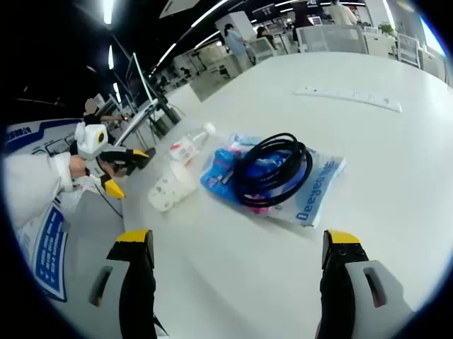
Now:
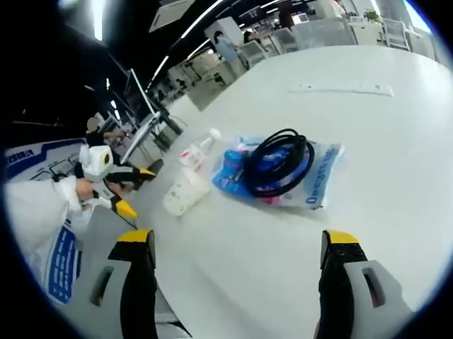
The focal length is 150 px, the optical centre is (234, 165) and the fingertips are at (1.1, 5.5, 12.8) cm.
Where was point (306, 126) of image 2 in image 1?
[307, 131]
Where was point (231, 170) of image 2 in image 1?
[221, 170]
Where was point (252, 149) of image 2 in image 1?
[246, 150]
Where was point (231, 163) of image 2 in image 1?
[221, 163]
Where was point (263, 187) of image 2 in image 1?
[252, 195]
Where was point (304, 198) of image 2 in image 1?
[295, 212]
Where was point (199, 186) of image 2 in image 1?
[186, 183]
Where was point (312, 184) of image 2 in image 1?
[305, 199]
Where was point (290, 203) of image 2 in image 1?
[280, 215]
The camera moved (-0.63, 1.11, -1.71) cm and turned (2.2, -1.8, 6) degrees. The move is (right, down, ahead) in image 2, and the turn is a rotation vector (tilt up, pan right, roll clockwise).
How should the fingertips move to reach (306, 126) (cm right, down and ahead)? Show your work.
Same point in image 1: (307, 131)
Lens distortion: too large to triangulate
Depth by eye: about 25.9 cm
Right of the camera: about 13.9 cm
Down from the camera: about -7.4 cm
From the fingertips = (right, down, depth) - fingertips = (13.9, -7.4, 25.9) - (1.1, 5.5, 12.8) = (12.8, -12.9, 13.1) cm
Would closing now pinch that exact spot? no
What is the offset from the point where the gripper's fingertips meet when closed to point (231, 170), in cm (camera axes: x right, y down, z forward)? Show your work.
Same point in image 1: (221, 170)
Lens distortion: small
Without the rotation = (221, 170) rotated by (-2.2, 1.8, -6) degrees = (227, 177)
Shift in y = 177 - 170 = 7 px, too small to triangulate
Depth by eye: about 25.0 cm
Right of the camera = (x - centre x) * depth / focal length = (231 - 234) * 25.0 / 150 = -0.5 cm
Down from the camera = (y - centre y) * depth / focal length = (170 - 165) * 25.0 / 150 = 0.8 cm
From the fingertips = (right, down, depth) - fingertips = (-0.5, 0.8, 25.0) - (1.1, 5.5, 12.8) = (-1.6, -4.7, 12.2) cm
Would closing now pinch that exact spot? no
